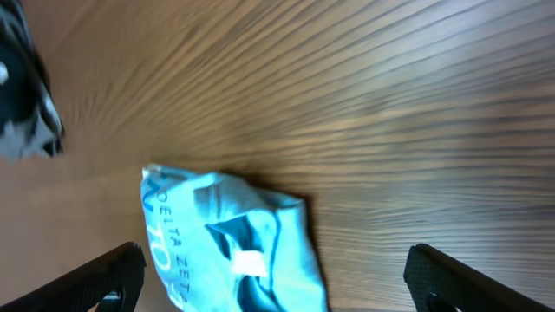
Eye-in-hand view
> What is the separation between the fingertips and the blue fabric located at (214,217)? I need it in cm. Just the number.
15.5
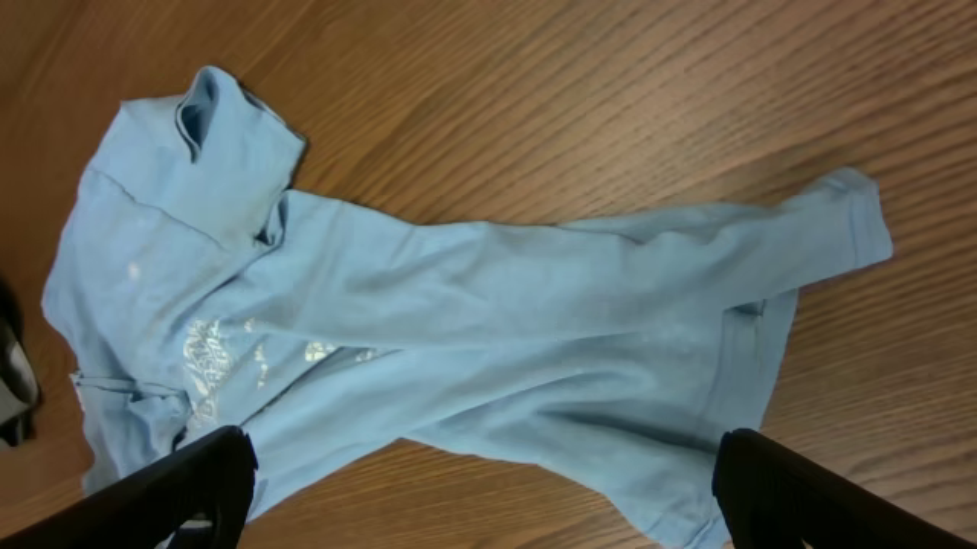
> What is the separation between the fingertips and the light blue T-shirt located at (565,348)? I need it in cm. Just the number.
19.6
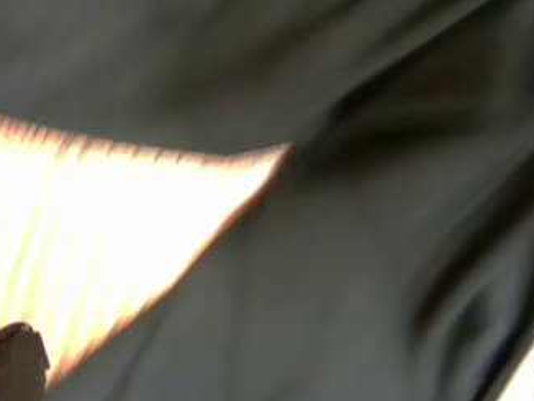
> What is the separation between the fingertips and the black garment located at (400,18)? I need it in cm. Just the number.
14.8
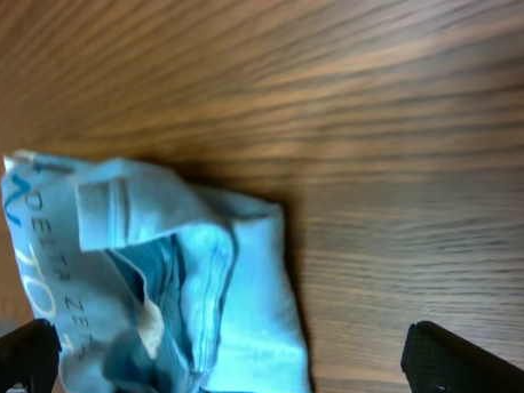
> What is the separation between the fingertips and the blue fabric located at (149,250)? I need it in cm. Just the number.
12.0
